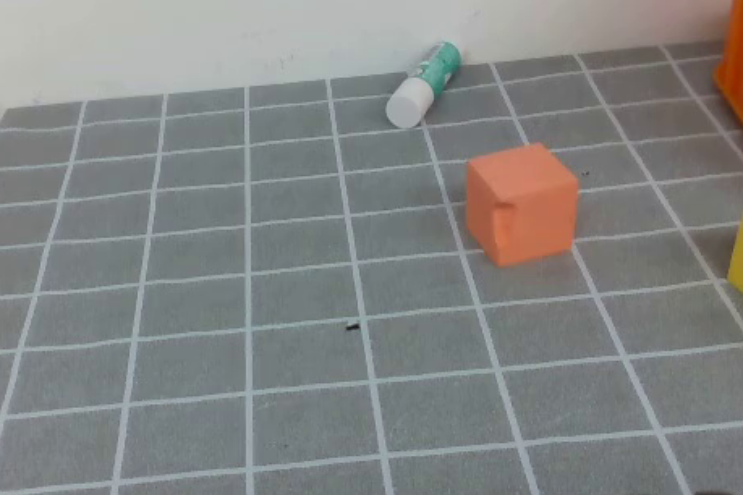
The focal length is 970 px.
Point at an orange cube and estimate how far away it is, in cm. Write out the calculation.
Pixel: (520, 214)
Opposite edges: (467, 217), (577, 191)
Size in the image = √((577 - 467)² + (217 - 191)²) = 113 px
Actual size ≈ 5.1 cm
Depth = focal length · actual size / size in the image = 970 · 5.1 / 113 = 43.8 cm
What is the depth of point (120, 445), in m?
0.37
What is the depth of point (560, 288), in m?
0.42
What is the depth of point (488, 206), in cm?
43.2
